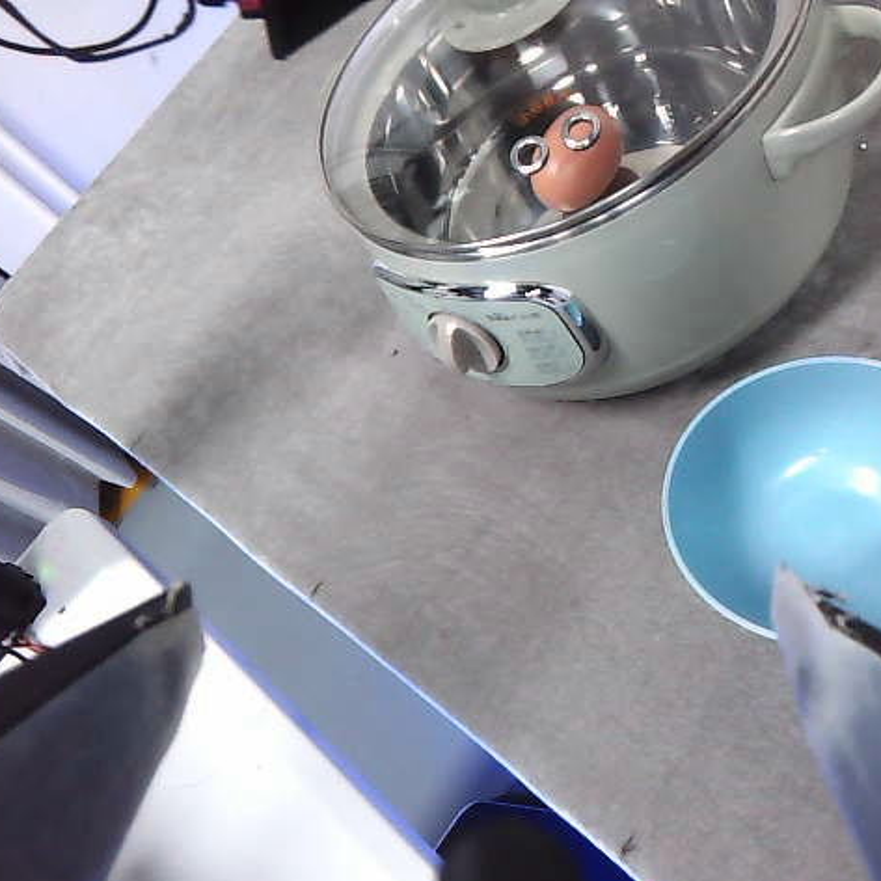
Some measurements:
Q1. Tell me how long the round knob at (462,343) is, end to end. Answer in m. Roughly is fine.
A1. 0.04 m

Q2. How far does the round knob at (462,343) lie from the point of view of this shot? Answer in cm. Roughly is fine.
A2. 39 cm

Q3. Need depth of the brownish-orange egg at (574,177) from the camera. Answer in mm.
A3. 424 mm

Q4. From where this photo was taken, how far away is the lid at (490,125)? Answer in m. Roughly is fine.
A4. 0.49 m

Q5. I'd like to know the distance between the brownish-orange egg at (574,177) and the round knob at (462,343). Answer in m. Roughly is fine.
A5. 0.11 m

